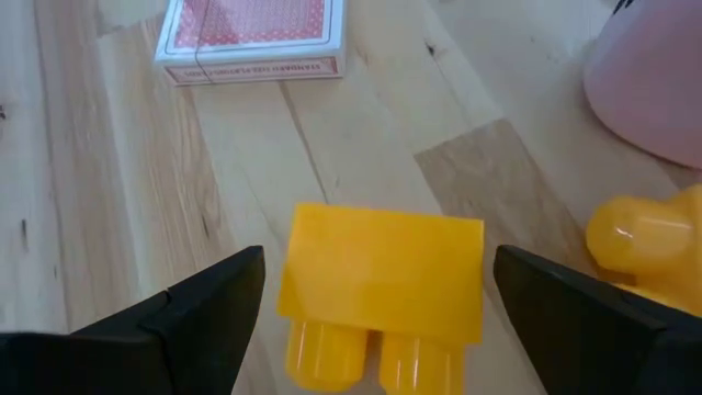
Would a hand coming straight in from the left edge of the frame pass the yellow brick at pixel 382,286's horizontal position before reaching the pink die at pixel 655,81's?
Yes

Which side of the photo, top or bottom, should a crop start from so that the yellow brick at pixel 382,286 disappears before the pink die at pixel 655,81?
Bottom

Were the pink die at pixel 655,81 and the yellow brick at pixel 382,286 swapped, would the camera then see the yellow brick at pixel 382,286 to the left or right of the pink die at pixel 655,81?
Right

